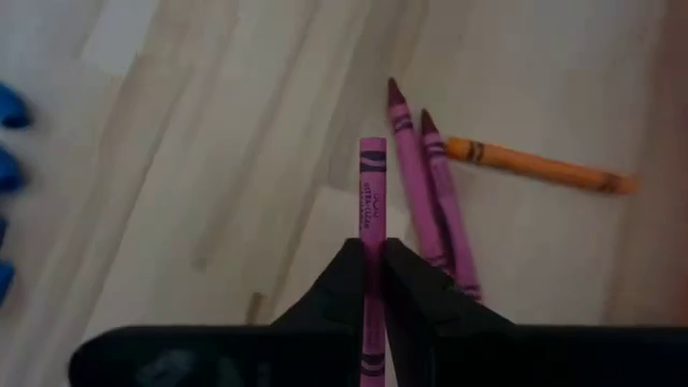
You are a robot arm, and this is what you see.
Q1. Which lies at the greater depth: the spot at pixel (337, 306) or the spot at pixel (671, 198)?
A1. spot at pixel (671, 198)

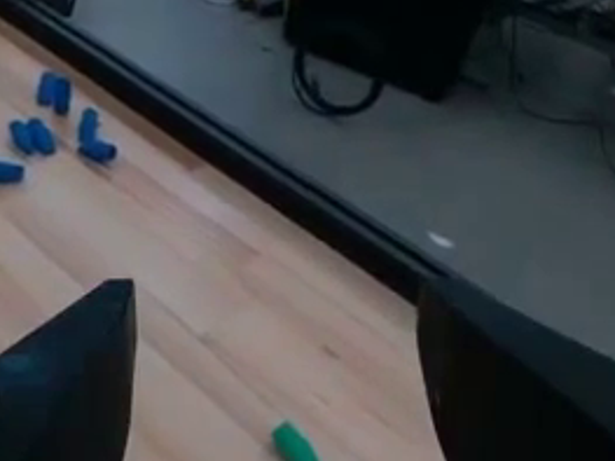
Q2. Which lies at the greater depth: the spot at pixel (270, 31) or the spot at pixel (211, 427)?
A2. spot at pixel (270, 31)

